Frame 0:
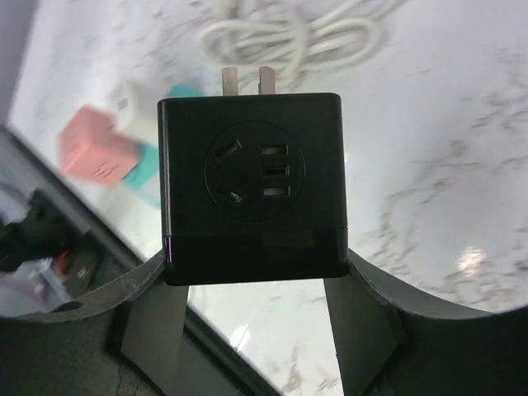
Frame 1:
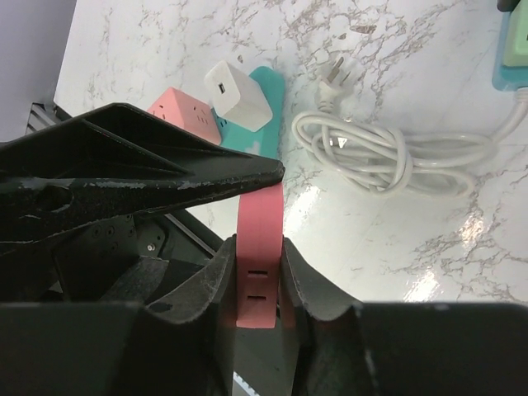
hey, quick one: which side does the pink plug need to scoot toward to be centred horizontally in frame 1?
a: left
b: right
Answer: b: right
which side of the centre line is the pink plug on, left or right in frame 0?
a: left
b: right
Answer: a: left
